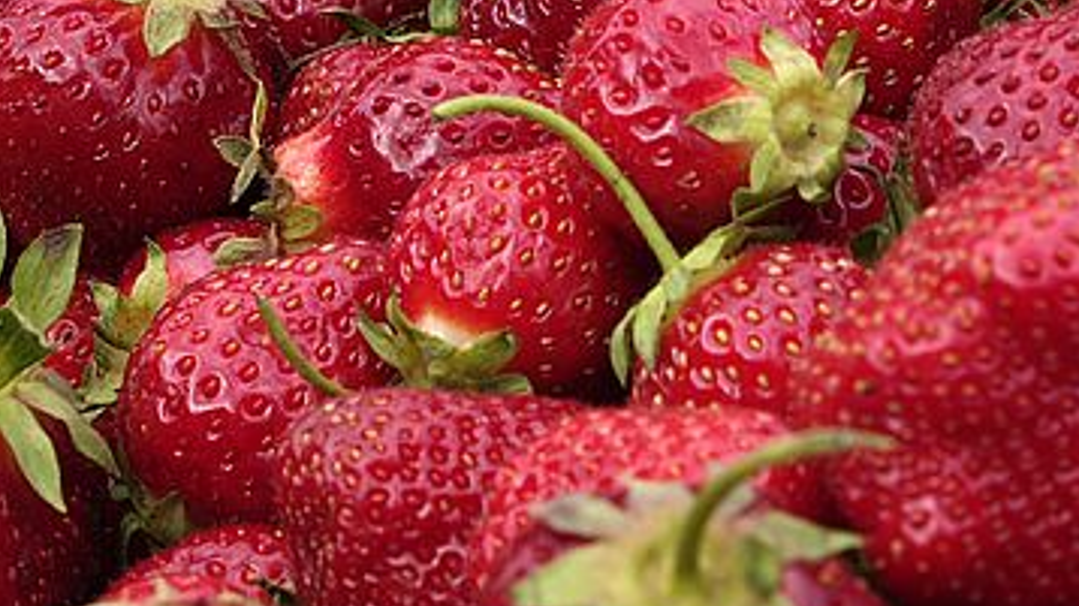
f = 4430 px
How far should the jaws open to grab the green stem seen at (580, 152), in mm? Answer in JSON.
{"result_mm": 2}

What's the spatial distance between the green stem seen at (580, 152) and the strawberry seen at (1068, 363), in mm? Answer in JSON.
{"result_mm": 61}

